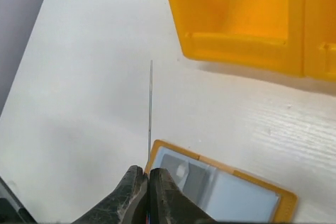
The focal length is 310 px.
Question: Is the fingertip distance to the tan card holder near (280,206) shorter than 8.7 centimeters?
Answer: Nope

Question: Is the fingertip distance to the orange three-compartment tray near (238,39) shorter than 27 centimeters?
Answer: Yep

